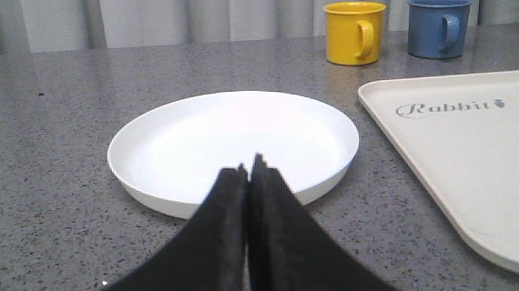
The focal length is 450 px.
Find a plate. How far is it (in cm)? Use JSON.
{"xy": [168, 155], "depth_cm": 35.7}
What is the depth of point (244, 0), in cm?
69.9
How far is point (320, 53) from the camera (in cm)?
62.9
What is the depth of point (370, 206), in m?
0.275
